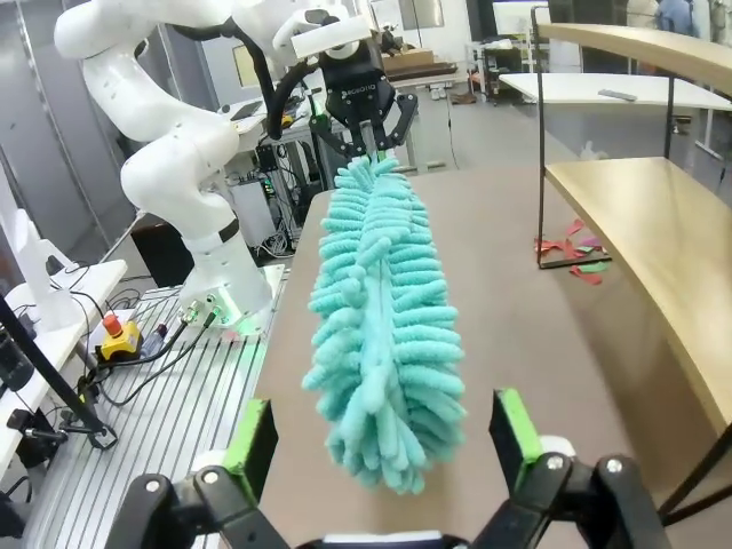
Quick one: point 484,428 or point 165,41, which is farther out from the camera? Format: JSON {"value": "point 165,41"}
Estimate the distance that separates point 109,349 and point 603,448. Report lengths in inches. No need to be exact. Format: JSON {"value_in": 35}
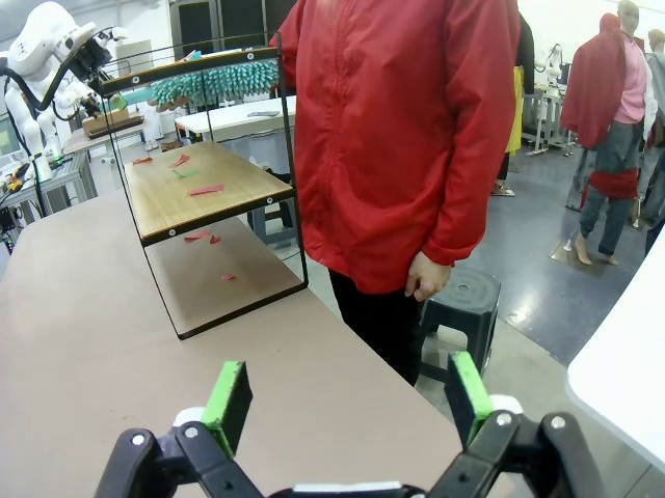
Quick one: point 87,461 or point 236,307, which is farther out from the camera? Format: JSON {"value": "point 236,307"}
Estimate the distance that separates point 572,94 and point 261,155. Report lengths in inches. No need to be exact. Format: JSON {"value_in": 108}
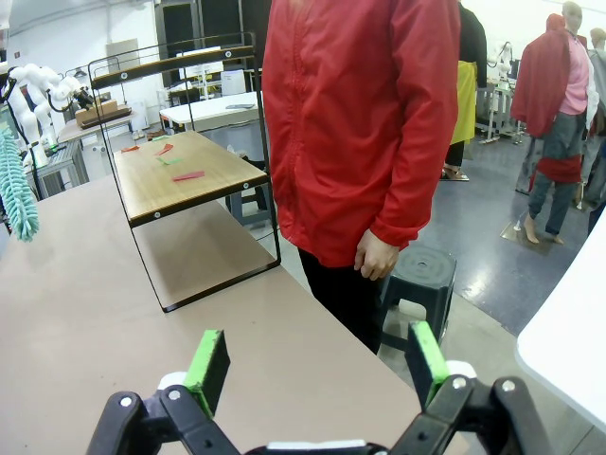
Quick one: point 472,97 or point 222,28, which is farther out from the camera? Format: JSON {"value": "point 222,28"}
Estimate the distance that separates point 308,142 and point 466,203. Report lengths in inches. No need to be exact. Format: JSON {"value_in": 93}
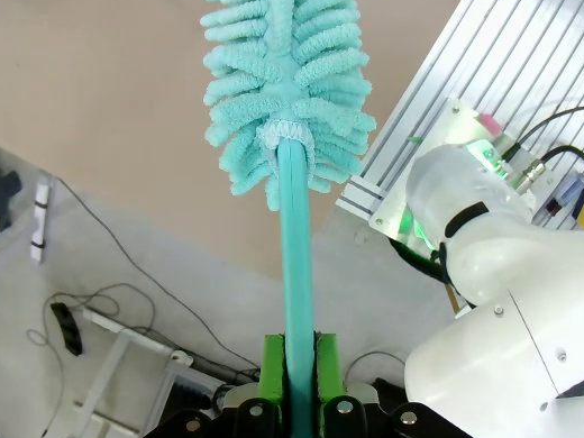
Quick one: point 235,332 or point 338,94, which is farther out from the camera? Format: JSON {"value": "point 235,332"}
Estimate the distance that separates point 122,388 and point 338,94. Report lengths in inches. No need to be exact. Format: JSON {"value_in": 94}
